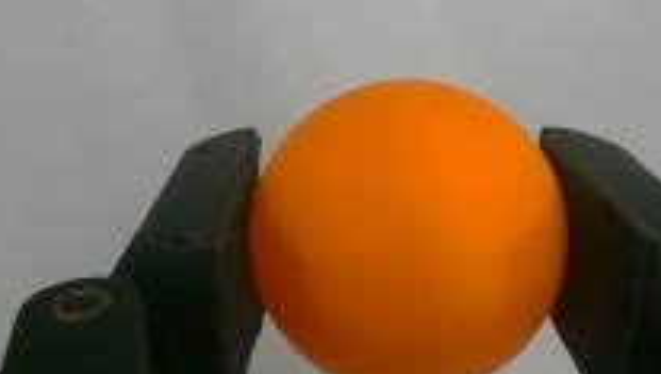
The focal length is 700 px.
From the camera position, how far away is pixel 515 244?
86 millimetres

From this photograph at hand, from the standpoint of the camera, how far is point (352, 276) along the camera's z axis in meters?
0.09

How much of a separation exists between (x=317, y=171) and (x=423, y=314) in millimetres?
23

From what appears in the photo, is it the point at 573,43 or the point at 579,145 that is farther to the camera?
the point at 573,43

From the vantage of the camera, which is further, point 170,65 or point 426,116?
point 170,65

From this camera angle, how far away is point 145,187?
0.21 metres

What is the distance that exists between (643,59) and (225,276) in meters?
0.17

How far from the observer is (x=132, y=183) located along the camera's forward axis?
8.36 inches

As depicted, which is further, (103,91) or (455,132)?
(103,91)

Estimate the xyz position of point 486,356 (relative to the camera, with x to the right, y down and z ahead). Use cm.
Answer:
(2.0, 2.2, 8.8)

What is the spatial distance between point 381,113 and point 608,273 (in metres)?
0.04

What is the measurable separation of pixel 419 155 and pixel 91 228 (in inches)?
5.90

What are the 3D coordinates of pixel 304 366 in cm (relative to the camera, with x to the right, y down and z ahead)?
(-0.7, 5.2, 20.0)

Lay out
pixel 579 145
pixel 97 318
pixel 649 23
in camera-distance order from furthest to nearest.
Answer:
1. pixel 649 23
2. pixel 579 145
3. pixel 97 318

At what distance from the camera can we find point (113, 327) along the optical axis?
71mm

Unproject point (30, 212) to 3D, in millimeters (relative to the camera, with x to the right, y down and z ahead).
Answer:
(-91, 8, 213)

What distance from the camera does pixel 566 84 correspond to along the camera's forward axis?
0.21 meters

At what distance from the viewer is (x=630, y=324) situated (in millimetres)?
78

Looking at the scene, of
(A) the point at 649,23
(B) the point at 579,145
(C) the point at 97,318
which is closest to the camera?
(C) the point at 97,318

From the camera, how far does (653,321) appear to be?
0.252 ft

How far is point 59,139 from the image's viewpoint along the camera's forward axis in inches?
8.52
